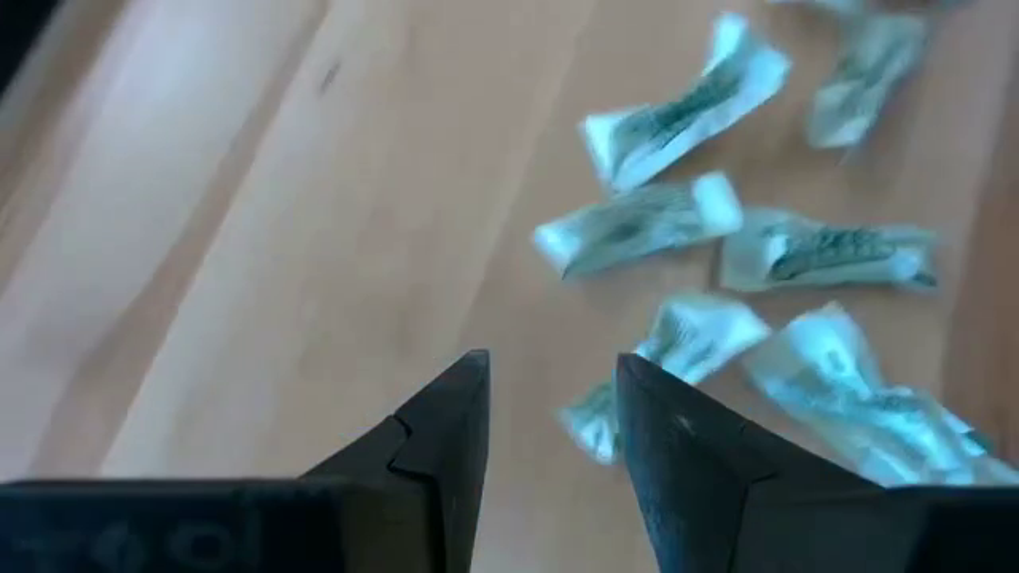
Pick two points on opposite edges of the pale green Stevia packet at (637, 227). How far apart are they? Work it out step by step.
Physical size ≈ 1.8 cm
Edges: (629, 195), (645, 253)
Size in pixels = sqrt((645 - 629)^2 + (253 - 195)^2) = 60 px
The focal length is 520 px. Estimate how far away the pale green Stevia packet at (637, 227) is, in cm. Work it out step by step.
Depth = focal length * physical size / size in pixels = 520 * 1.8 / 60 = 15.6 cm
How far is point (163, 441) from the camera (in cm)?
15.5
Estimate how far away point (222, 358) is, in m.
0.16
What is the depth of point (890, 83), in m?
0.16
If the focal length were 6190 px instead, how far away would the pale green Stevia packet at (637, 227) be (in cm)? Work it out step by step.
Depth = focal length * physical size / size in pixels = 6190 * 1.8 / 60 = 185.7 cm
